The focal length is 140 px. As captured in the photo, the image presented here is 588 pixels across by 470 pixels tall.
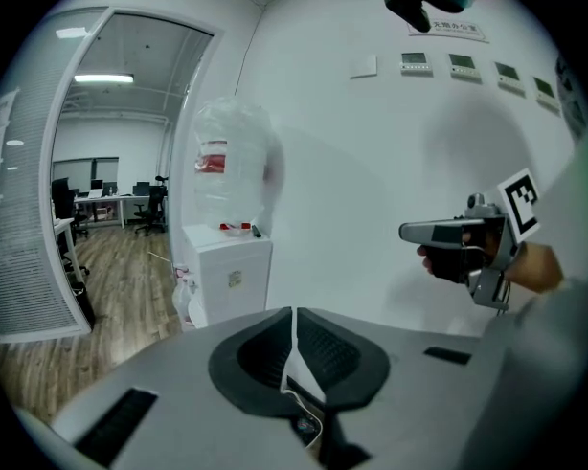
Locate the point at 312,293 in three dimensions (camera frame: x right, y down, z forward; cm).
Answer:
(6.2, 19.6, 46.2)

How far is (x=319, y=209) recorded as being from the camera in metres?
0.42

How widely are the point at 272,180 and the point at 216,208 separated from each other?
23.5cm

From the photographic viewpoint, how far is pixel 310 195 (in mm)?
435

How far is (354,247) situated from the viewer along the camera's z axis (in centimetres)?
36.4

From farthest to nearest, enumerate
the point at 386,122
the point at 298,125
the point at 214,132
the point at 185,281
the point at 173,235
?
the point at 173,235
the point at 185,281
the point at 298,125
the point at 214,132
the point at 386,122

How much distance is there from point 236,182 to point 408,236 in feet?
1.45

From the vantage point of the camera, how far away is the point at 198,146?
36.9cm

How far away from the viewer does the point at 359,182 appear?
339 mm

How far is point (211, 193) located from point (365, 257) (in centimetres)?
47.4

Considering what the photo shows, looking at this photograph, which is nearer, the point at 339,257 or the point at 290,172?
the point at 339,257

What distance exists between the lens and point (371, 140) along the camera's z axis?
303 mm

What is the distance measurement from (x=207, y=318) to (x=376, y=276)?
1.787 ft

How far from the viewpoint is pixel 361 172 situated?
332 millimetres

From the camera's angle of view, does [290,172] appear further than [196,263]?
Yes

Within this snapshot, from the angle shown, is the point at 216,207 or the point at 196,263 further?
the point at 216,207

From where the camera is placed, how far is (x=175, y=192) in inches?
30.48

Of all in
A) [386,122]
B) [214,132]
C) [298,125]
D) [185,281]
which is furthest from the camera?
[185,281]

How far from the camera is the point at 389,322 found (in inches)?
12.16

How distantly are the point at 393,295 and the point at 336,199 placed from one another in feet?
0.95

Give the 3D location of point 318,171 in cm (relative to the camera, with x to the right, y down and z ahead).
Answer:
(7.3, -18.9, 41.0)

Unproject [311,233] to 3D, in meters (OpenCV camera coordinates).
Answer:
(0.055, -0.006, 0.446)

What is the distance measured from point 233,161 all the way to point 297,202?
0.777 ft
